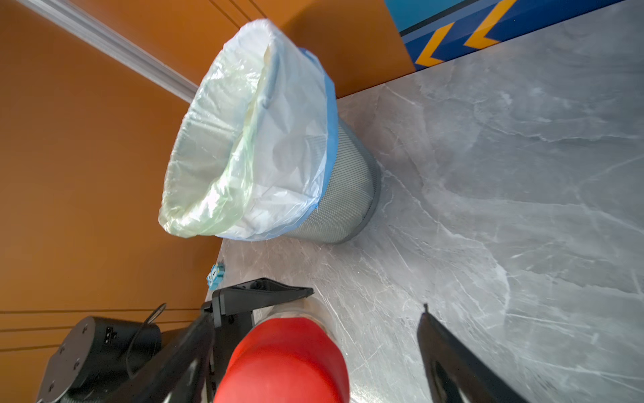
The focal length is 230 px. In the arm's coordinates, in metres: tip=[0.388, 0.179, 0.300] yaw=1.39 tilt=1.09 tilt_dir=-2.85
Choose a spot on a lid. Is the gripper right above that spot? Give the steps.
Lid: pixel (285, 360)
Going straight down, the gripper lands at: (461, 319)
Offset right in the image ~ -0.022 m
Offset up in the image ~ -0.014 m
Image right, in the arm's axes = (cos(yaw), sin(yaw)) = (cos(1.39), sin(1.39)) = (0.180, 0.984)
Image up, in the arm's axes = (-sin(yaw), cos(yaw)) = (-0.984, 0.180)
Move = offset right * image right + offset up * image up = -0.022 * (0.180, 0.984) + (-0.014) * (-0.984, 0.180) = (0.010, -0.024) m
New position = tip + move = (0.388, 0.179) + (0.010, -0.024) = (0.398, 0.155) m
Distance to move = sqrt(0.010**2 + (-0.024)**2) = 0.026 m
Lined up (within 0.02 m)? 0.026 >= 0.02, so no
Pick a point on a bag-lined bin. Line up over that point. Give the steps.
Bag-lined bin: pixel (265, 140)
Going straight down, the gripper lands at: (461, 319)
Offset right in the image ~ -0.075 m
Offset up in the image ~ 0.139 m
Image right, in the arm's axes = (cos(yaw), sin(yaw)) = (cos(1.39), sin(1.39)) = (0.180, 0.984)
Image up, in the arm's axes = (-sin(yaw), cos(yaw)) = (-0.984, 0.180)
Move = offset right * image right + offset up * image up = -0.075 * (0.180, 0.984) + 0.139 * (-0.984, 0.180) = (-0.150, -0.049) m
New position = tip + move = (0.388, 0.179) + (-0.150, -0.049) = (0.238, 0.130) m
Distance to move = sqrt((-0.150)**2 + (-0.049)**2) = 0.158 m
Lined up already (within 0.02 m)? 0.158 >= 0.02, so no
